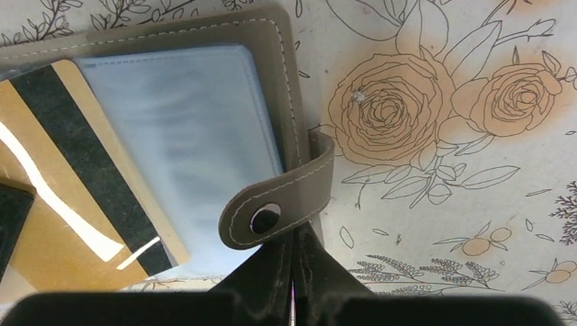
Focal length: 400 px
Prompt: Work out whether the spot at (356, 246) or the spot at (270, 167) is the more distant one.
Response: the spot at (356, 246)

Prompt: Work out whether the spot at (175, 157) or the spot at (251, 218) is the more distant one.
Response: the spot at (175, 157)

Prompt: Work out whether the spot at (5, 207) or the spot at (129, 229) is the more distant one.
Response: the spot at (129, 229)

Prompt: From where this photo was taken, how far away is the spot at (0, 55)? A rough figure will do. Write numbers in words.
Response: twelve centimetres

